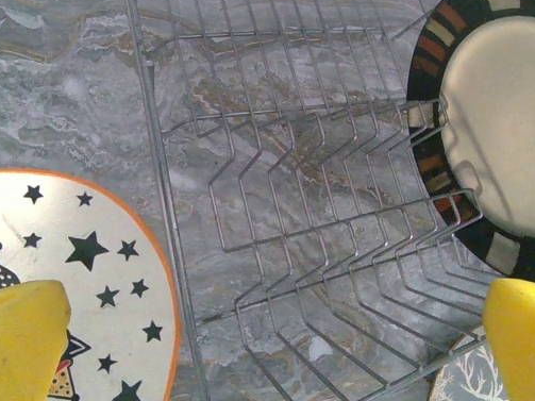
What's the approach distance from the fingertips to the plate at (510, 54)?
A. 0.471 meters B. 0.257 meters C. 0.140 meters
B
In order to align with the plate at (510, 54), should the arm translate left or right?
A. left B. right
B
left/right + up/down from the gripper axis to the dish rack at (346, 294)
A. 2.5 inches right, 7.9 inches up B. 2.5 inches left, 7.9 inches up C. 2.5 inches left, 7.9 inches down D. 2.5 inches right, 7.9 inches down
D
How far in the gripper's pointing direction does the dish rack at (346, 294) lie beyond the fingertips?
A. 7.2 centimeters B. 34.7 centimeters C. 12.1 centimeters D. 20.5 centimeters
D
